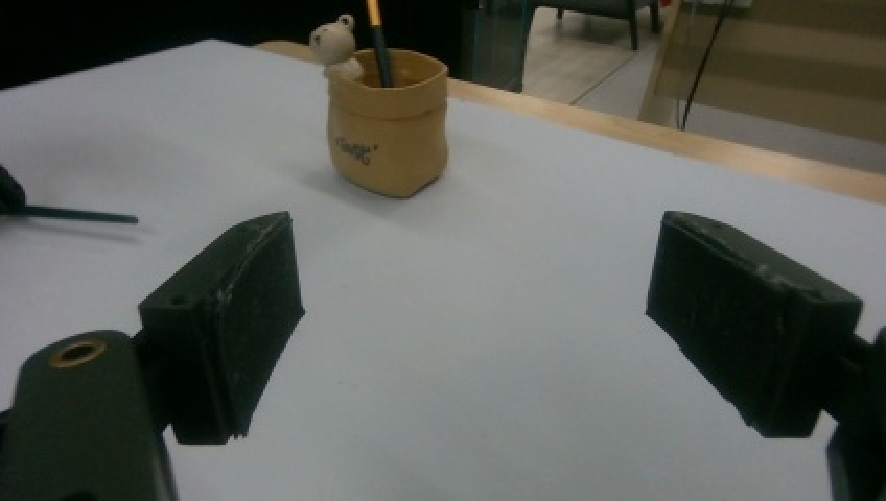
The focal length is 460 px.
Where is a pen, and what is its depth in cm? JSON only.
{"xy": [383, 57], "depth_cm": 30.8}
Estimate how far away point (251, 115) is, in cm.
41.9
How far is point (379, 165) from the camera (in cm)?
29.5
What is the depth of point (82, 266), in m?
0.257
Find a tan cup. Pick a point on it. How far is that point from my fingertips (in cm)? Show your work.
Where the fingertips would meet: pixel (478, 276), depth ≈ 11.2 cm
Tan cup: pixel (385, 122), depth ≈ 27.5 cm
Forward = object depth - fingertip depth = 27.5 - 11.2 = 16.3 cm
Right of the fingertips ≈ -4.3 cm
Down from the fingertips ≈ -8.4 cm
Straight-line distance = √(forward² + right² + down²) = √(16.3² + (-4.3)² + (-8.4)²) = 18.8 cm
